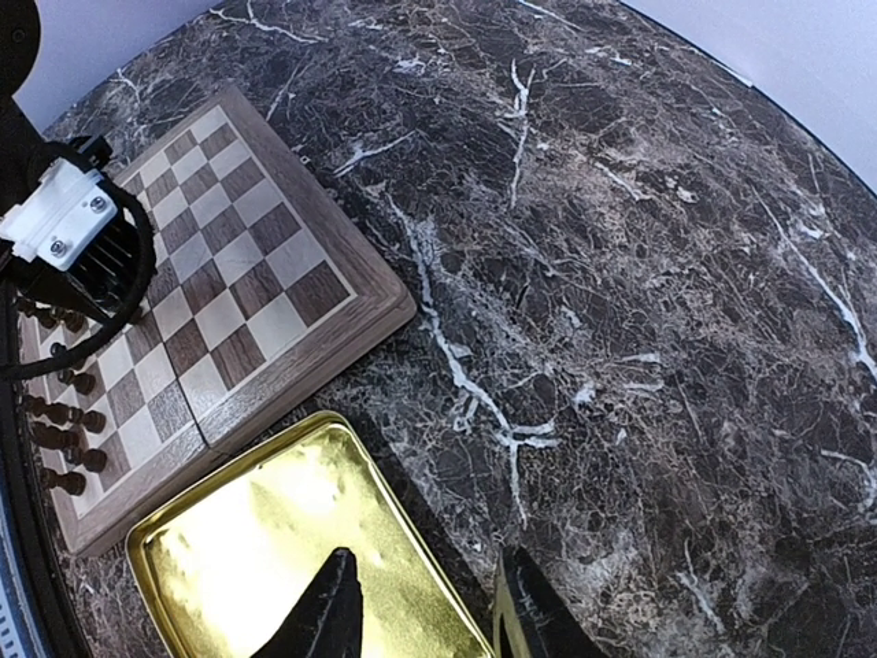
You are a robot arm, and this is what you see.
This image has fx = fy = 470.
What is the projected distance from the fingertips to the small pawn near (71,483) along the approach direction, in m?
Roughly 0.105 m

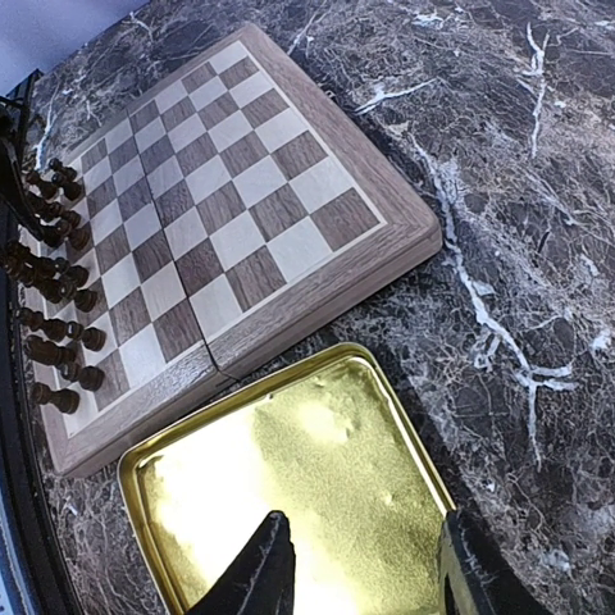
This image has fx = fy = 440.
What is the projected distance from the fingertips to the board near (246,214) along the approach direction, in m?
Roughly 0.195 m

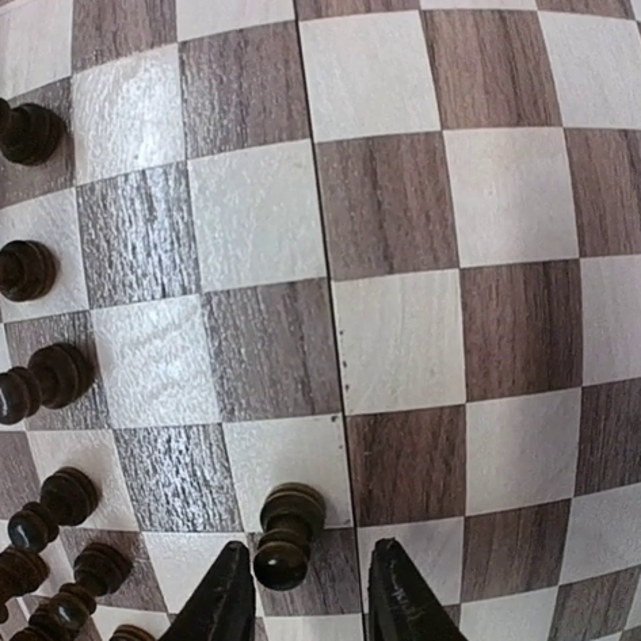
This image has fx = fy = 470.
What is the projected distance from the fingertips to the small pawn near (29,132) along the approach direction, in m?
Roughly 0.039 m

